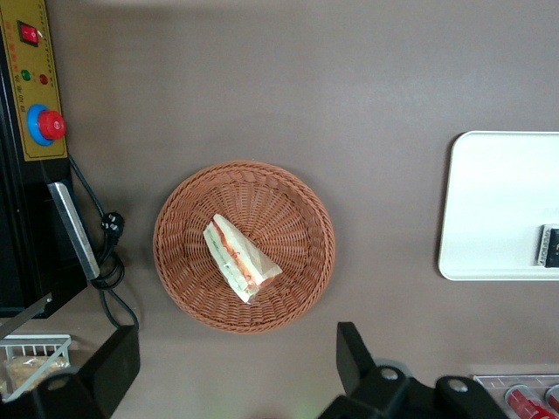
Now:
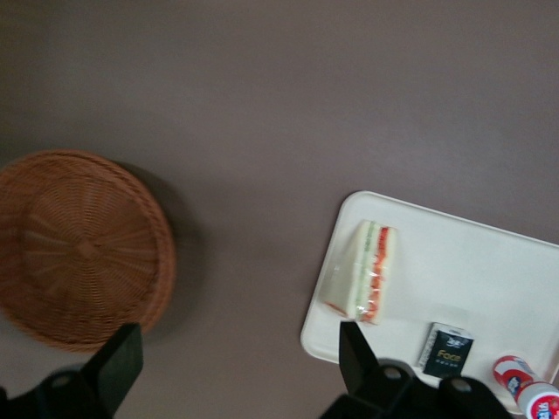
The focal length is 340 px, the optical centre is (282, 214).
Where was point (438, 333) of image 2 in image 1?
[550, 231]
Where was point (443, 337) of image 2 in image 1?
[557, 233]
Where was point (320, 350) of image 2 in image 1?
[458, 274]
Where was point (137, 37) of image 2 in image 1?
[246, 51]
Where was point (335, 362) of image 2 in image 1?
[469, 280]
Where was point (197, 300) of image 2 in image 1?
[344, 262]
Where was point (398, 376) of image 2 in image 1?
on the gripper
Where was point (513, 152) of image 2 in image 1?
out of view
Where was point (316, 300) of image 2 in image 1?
[443, 233]
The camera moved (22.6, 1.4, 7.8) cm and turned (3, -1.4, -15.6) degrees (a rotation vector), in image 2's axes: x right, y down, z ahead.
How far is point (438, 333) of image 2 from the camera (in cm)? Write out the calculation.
Same point in image 1: (550, 231)
Lens distortion: small
Corrected for the turn = (550, 231) rotated by (-3, 1.4, 15.6) degrees = (549, 324)
Shift in x = 549 − 438 = 111 px
Pixels from centre = 549 − 282 = 267 px
Depth = (focal length × move right − pixels from centre × move ahead) ÷ shift = (340 × 22.6 − 267 × 7.8) ÷ 111 = (7684 − 2082.6) ÷ 111 = 5601.4 ÷ 111 = 50.5 cm
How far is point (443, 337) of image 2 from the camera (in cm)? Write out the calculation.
Same point in image 1: (557, 233)
Lens distortion: small
Corrected for the turn = (557, 233) rotated by (-3, 1.4, 15.6) degrees = (556, 328)
Shift in x = 556 − 443 = 113 px
Pixels from centre = 556 − 282 = 274 px
Depth = (focal length × move right − pixels from centre × move ahead) ÷ shift = (340 × 22.6 − 274 × 7.8) ÷ 113 = (7684 − 2137.2) ÷ 113 = 5546.8 ÷ 113 = 49.1 cm
